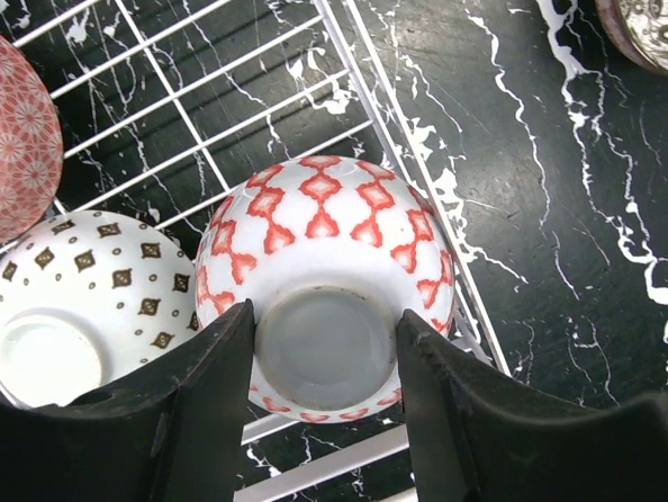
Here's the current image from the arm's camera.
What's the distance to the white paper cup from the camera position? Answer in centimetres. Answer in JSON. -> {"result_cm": null}
How far back from the lens is the brown-dotted bowl? Answer in centimetres. Answer in JSON. -> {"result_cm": 19.7}
